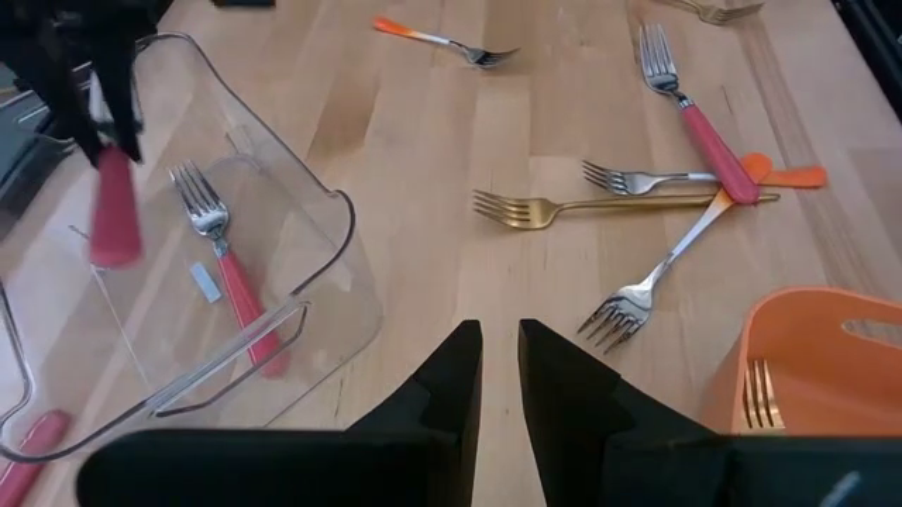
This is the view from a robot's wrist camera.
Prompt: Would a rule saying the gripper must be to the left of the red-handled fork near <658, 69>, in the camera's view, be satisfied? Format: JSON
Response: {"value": "yes"}

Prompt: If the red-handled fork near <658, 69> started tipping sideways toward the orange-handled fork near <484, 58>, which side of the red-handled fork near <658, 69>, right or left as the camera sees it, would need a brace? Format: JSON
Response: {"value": "left"}

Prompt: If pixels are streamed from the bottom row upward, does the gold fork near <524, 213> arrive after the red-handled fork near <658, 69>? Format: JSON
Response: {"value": "no"}

